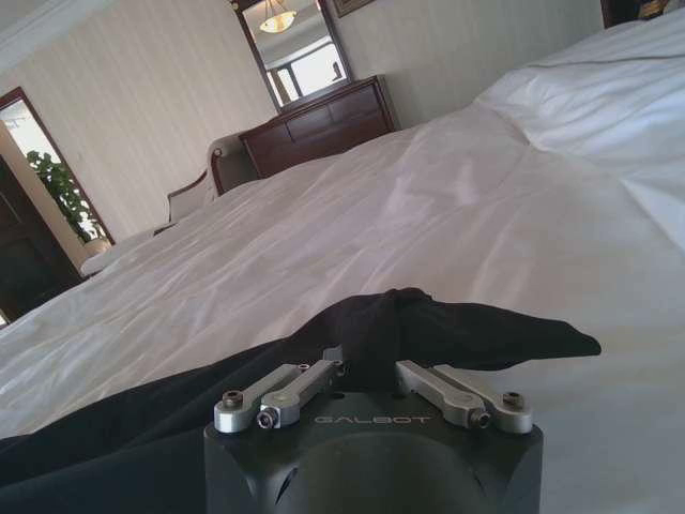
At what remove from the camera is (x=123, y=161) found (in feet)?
13.41

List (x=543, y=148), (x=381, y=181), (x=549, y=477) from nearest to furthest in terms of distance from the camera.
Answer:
(x=549, y=477) < (x=543, y=148) < (x=381, y=181)

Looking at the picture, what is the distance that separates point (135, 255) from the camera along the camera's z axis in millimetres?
1143

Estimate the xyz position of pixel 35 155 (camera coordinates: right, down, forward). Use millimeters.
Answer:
(-3228, -1117, 4440)

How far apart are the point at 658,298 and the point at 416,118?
3.37 meters

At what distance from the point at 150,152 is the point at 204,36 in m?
1.20

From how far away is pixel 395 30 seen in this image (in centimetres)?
317.8

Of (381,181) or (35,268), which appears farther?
(35,268)

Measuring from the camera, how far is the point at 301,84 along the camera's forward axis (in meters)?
3.45

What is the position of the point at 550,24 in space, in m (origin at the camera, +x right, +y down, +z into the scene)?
(1.514, -1.681, 2.955)

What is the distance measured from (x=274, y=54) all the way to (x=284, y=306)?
3419mm

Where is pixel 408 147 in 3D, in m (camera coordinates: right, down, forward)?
(0.192, -0.308, 1.142)

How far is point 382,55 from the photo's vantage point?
128.60 inches

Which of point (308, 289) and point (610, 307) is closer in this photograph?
point (610, 307)

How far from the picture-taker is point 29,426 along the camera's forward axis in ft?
1.53

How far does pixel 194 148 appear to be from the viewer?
153.15 inches

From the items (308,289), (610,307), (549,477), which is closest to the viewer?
(549,477)

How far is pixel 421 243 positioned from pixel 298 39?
11.127ft

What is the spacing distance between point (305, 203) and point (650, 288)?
72.9 cm

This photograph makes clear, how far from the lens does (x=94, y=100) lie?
3.89 meters

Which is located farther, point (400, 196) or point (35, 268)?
point (35, 268)

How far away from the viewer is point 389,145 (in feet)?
4.26

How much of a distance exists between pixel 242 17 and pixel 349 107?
123.0 cm
